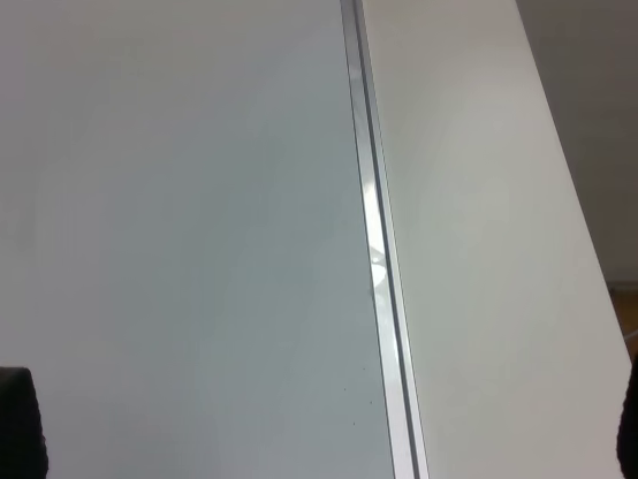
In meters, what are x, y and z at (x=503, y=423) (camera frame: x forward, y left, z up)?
(0.356, -0.095, -0.094)

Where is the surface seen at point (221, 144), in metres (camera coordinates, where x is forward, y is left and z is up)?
(0.468, 0.065, 0.064)

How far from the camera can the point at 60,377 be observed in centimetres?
35.6

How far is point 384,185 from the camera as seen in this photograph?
45.4 cm

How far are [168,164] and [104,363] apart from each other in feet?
0.48

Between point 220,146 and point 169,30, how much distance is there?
0.435 ft

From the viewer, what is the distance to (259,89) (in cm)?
50.6

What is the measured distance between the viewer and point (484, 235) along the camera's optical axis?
435 millimetres

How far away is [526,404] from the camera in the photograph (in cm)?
36.4

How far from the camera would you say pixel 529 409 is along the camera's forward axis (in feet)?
1.19

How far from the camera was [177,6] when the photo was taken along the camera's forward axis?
1.845 feet

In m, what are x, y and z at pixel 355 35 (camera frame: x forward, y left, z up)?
(0.552, -0.029, 0.161)

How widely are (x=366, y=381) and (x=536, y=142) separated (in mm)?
230

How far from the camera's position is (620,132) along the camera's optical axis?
3.406 ft

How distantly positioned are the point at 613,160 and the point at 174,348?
0.91 m

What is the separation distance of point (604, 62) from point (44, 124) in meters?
0.74

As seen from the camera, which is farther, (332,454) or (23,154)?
(23,154)

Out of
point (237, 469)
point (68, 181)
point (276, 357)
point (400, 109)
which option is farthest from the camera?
point (400, 109)

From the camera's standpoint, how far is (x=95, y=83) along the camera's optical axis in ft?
1.63

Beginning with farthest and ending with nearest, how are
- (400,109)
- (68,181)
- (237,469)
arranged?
(400,109) > (68,181) > (237,469)

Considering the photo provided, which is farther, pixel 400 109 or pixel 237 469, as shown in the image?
pixel 400 109

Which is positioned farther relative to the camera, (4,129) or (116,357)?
(4,129)

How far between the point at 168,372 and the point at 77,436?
0.05 meters
